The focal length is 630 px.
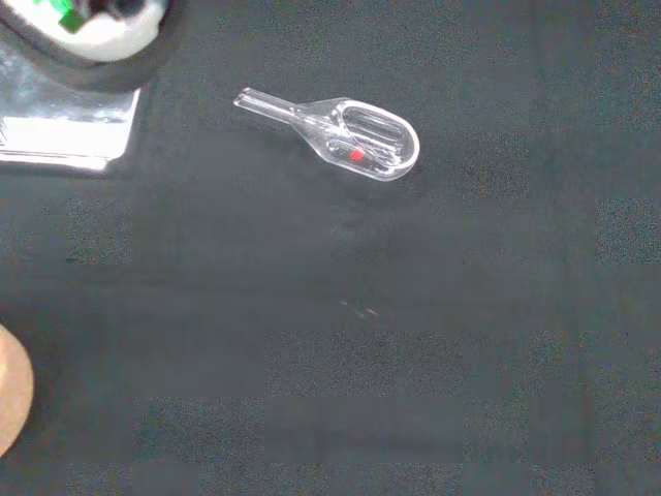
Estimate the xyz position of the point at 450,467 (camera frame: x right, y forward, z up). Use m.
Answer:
(0.051, 0.274, -0.094)

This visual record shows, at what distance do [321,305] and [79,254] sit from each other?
4.88 inches

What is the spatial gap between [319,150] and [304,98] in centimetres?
4.2

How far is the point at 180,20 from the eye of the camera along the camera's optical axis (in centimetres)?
39.4

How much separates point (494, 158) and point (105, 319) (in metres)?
0.22

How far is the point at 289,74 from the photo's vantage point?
14.94 inches

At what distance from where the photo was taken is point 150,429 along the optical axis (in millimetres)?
277

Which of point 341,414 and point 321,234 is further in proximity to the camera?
point 321,234

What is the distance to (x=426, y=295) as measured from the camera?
1.026ft

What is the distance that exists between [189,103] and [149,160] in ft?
0.15

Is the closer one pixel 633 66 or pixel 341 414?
pixel 341 414

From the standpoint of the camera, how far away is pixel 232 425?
0.28 metres

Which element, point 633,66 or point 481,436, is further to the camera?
point 633,66

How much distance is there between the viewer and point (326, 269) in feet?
1.04

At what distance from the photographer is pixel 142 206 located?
1.088 feet

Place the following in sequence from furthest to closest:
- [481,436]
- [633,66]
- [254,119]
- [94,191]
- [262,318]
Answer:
1. [633,66]
2. [254,119]
3. [94,191]
4. [262,318]
5. [481,436]

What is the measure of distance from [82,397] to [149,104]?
0.17m

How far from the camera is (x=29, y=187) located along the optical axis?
0.34 meters

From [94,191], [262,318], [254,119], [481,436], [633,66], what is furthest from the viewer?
[633,66]

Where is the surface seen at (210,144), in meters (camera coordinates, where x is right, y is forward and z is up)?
(-0.069, 0.353, 0.059)

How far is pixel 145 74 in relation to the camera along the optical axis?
0.37m

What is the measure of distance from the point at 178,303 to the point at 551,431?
0.18 metres

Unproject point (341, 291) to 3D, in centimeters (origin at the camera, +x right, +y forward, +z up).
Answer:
(0.4, 31.2, -2.1)
